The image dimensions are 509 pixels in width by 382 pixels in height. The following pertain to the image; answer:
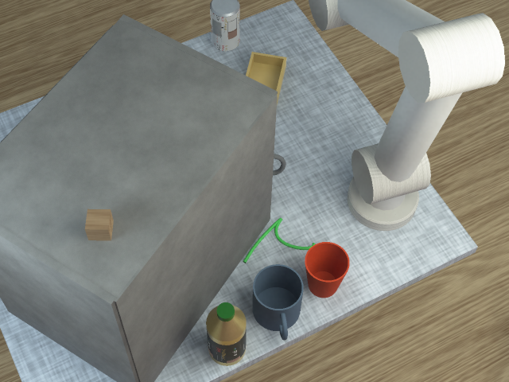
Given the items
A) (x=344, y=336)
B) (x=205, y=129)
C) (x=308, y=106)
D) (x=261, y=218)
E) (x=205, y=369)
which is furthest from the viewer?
(x=344, y=336)

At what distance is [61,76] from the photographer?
3087 millimetres

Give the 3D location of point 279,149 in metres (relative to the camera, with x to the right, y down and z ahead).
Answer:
(0.054, -0.089, 1.822)

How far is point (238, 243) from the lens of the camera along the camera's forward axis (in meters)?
1.607

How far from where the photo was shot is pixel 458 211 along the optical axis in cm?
281.1

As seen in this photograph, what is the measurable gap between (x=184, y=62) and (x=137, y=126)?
0.488 feet

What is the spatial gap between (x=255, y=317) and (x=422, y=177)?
0.413 metres

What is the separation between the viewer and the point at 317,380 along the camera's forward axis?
2505 mm

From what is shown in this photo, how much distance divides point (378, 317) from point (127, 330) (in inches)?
57.08

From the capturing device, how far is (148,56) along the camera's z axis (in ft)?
4.664

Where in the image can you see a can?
[225,24]

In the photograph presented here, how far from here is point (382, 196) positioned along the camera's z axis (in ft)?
5.310

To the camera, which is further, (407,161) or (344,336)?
(344,336)

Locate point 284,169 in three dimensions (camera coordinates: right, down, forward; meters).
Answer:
(0.061, -0.045, 1.742)

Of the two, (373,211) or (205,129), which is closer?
(205,129)

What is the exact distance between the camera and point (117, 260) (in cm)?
122.3

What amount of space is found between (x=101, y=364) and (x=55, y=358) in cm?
11.4

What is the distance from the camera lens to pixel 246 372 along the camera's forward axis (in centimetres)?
251.5

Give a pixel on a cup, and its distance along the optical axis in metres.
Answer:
(325, 267), 1.657 metres
